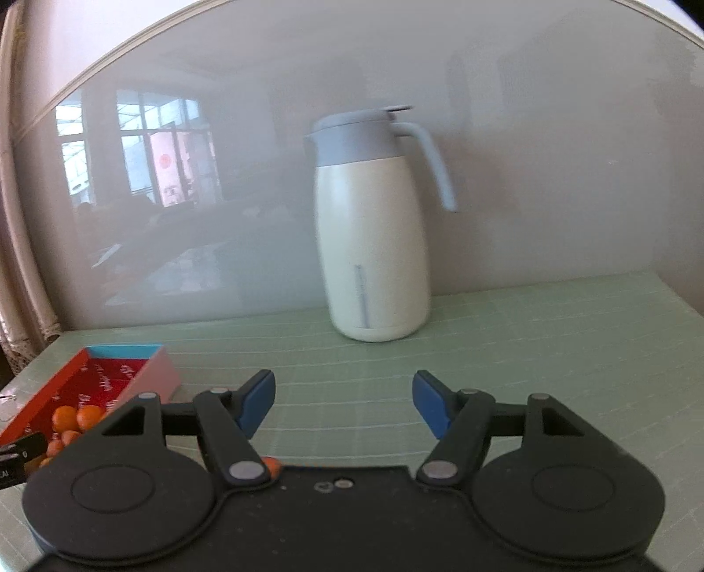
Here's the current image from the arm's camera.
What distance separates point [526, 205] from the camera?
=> 16.9 inches
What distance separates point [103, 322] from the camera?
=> 24.0 inches
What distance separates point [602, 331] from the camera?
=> 12.6 inches
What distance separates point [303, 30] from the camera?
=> 14.1 inches
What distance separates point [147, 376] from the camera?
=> 12.1 inches
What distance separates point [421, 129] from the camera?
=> 12.3 inches
